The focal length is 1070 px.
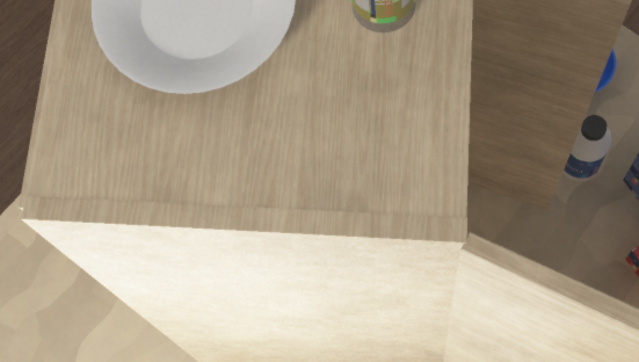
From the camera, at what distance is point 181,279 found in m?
0.872

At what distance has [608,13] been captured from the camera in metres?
0.908

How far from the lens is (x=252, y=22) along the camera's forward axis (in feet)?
2.468

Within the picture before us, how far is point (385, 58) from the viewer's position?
0.741 meters

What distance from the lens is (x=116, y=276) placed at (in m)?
0.883

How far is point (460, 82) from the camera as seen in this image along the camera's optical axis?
73.0 centimetres

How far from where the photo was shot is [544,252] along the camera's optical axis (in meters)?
1.428

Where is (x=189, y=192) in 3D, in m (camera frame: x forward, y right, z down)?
(0.723, -0.088, 0.008)

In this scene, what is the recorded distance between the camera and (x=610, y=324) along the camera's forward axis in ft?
2.245
